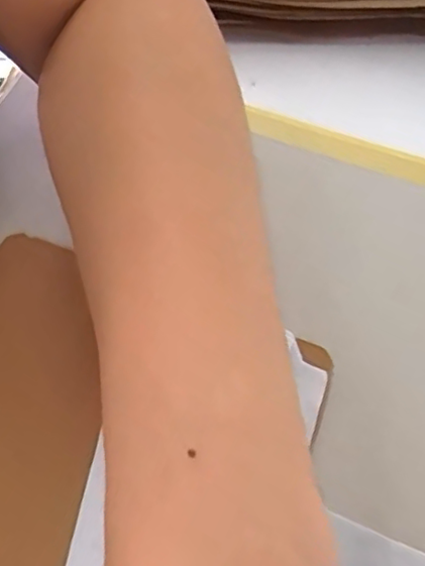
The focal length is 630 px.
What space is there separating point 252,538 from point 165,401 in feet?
0.106

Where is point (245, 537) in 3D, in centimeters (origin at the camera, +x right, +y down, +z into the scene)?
(0.6, 5.0, 13.9)

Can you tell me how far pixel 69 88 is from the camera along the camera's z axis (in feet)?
0.662

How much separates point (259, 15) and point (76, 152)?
15.6 centimetres

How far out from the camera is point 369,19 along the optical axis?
309 mm

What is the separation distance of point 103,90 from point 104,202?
1.50 inches

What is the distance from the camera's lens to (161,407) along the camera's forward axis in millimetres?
149

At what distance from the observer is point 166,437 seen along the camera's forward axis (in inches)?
5.74

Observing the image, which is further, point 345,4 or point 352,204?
point 345,4

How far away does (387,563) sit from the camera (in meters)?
0.220

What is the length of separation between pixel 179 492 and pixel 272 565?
0.073 feet

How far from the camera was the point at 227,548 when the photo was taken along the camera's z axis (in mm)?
138

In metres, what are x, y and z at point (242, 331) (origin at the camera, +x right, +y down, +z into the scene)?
(0.007, 0.011, 0.160)

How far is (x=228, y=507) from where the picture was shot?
14.0 cm

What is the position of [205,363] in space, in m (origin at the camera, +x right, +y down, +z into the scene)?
(-0.002, 0.018, 0.154)

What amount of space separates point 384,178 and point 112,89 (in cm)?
14.4

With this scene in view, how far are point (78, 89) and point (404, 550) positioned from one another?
0.180 m

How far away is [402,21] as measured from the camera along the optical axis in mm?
312

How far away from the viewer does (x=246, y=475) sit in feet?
0.471
